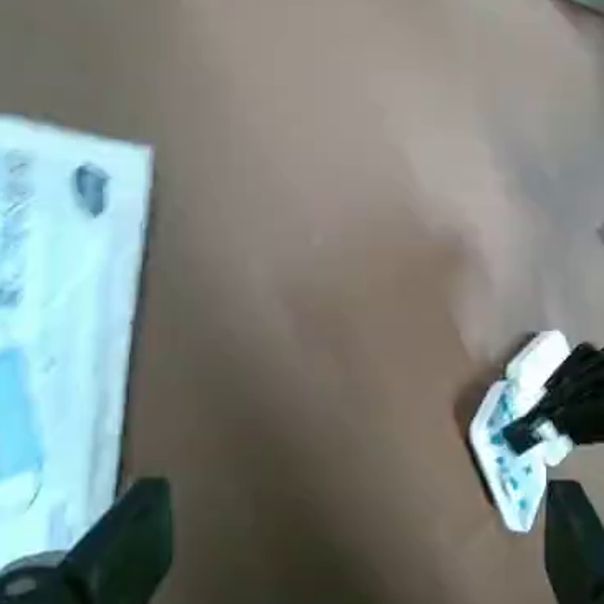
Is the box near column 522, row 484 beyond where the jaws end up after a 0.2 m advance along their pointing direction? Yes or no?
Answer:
Yes.
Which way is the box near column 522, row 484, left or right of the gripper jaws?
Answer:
Right, that's it.
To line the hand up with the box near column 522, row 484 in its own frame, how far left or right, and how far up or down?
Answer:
You'd move 0.108 m right and 0.169 m down.
